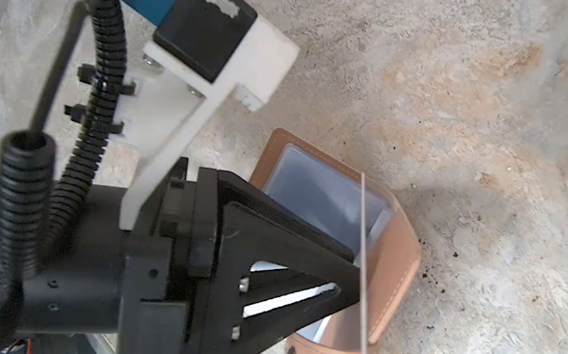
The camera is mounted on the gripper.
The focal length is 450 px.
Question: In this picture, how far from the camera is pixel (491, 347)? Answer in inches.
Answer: 8.5 in

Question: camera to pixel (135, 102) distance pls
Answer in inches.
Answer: 7.3 in

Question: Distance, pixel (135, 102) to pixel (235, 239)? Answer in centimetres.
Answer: 6.2 cm

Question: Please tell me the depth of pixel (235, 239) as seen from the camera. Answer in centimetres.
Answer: 18.7 cm

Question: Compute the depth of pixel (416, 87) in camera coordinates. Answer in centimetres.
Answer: 25.3 cm

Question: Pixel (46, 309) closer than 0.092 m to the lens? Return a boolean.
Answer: false

